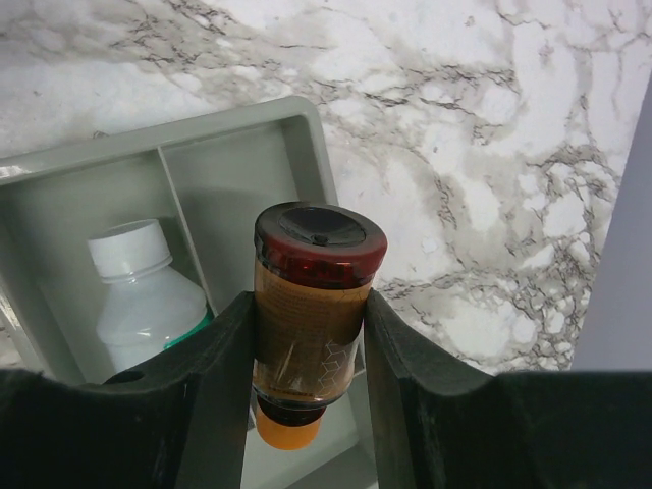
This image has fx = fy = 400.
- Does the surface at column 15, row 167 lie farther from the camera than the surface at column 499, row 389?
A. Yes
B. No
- A
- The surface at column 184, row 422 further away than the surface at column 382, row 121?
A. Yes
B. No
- B
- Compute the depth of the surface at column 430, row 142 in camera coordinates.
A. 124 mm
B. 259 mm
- B
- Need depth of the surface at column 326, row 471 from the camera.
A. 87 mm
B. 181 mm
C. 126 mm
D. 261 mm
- D
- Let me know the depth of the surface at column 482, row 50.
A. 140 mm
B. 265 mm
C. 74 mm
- B
